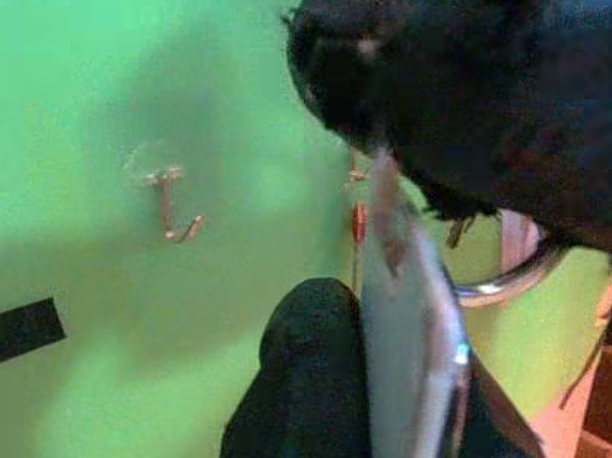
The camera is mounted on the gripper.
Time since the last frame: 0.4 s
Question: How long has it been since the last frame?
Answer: It has been 0.4 seconds since the last frame.

Question: In this picture, how far from the camera is the point seen at (168, 194)?
Answer: 22.7 cm

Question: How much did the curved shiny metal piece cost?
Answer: Can't tell from the photo.

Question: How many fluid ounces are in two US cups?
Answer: Two US cups hold 16 US fluid ounces.

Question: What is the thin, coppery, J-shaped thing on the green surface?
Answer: It looks like a small hook.

Question: Measure the straight-line distance from the point at (31, 79) to the point at (142, 142).
Answer: 4.2 cm

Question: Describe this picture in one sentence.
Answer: A close view shows dark gripper fingers near a green surface with a small metal hook on it, a pale object with a shiny edge between the fingers, and a curved shiny metal piece behind them.

Question: Between the point at (108, 407) and the point seen at (168, 194), how far is it?
Answer: 9.1 cm

Question: So how far is the point at (16, 220) from the point at (332, 187)?
Answer: 14.1 cm

